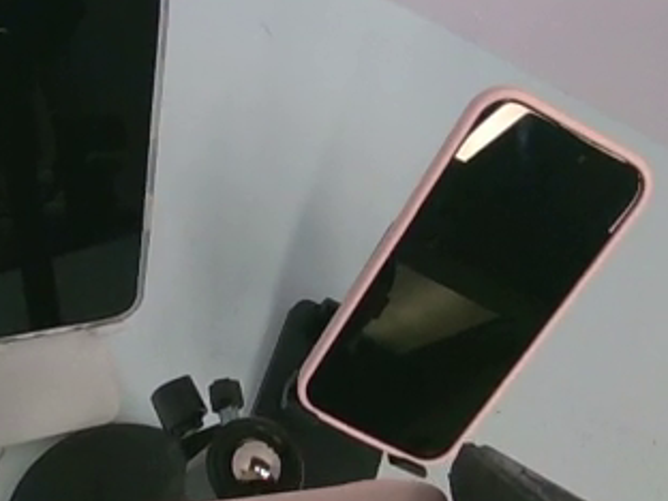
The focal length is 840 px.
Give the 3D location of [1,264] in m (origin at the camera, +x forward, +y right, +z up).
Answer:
(0.307, -0.127, -0.005)

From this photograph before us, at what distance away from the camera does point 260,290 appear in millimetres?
448

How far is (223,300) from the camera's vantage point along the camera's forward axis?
1.429ft

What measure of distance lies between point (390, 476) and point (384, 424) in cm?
8.2

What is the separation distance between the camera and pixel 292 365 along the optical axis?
427mm

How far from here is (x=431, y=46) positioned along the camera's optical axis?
1.941 feet

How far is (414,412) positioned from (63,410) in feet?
0.52

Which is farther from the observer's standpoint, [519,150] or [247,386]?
[247,386]

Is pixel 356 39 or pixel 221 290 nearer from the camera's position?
pixel 221 290

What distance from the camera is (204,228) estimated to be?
452mm

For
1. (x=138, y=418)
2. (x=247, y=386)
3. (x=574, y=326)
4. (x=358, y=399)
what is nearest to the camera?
(x=358, y=399)

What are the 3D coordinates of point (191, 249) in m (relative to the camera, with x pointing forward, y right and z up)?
(0.442, -0.076, 0.000)

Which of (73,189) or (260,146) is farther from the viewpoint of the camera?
(260,146)

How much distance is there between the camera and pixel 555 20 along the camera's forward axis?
0.58 metres

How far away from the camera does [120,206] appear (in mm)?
320

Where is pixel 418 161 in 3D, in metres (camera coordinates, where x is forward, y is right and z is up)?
(0.539, 0.050, 0.053)

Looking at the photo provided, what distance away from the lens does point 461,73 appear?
1.939ft

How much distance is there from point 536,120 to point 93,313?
188 millimetres

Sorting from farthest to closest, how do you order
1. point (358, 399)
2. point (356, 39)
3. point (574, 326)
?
1. point (356, 39)
2. point (574, 326)
3. point (358, 399)

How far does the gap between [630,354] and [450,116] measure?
0.19m

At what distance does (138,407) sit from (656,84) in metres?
0.41

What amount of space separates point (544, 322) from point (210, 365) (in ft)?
0.54

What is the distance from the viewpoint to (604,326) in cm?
53.8
